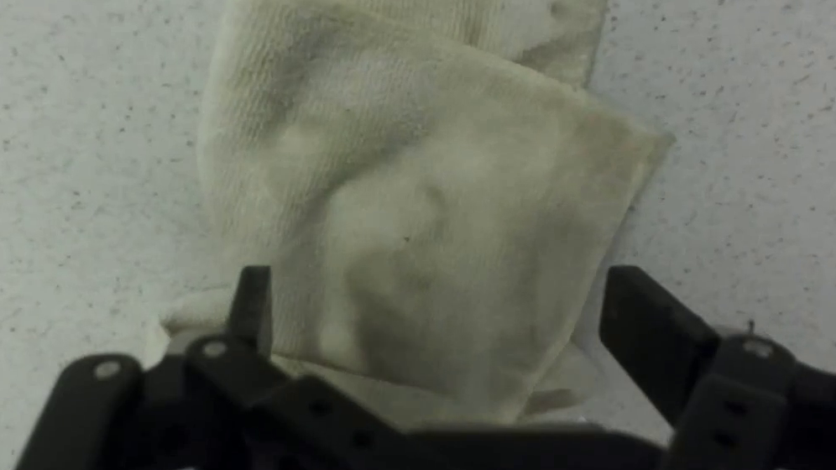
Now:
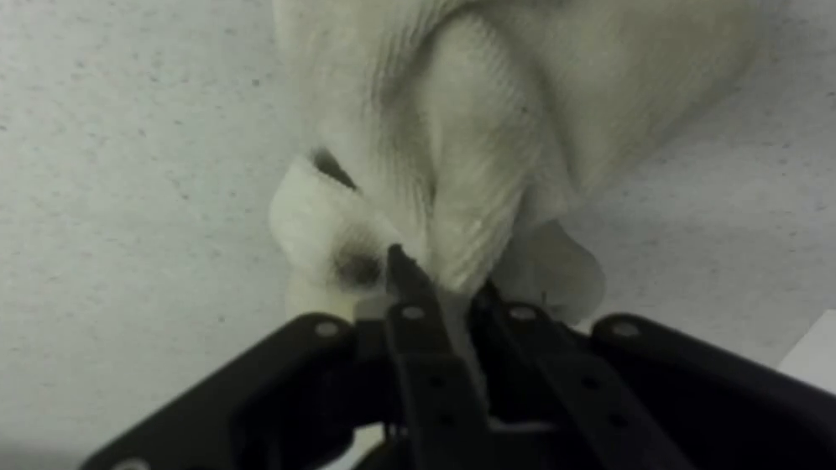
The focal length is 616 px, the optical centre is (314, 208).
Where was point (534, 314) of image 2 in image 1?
on the gripper
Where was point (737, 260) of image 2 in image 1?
hidden
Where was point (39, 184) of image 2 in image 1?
out of view
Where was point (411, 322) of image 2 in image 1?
on the gripper
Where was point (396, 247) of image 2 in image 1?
moved
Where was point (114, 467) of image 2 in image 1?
on the gripper
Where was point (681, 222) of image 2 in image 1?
hidden
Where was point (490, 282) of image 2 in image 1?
on the gripper
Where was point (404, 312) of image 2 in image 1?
on the gripper
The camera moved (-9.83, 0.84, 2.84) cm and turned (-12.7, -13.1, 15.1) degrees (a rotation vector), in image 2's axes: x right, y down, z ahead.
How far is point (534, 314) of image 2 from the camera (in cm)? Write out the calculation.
In image 1: it moves with the camera, so can't triangulate
Depth by eye: about 12.7 cm
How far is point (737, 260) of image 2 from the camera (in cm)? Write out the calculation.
In image 1: hidden, so can't triangulate
Depth by eye: about 25.1 cm
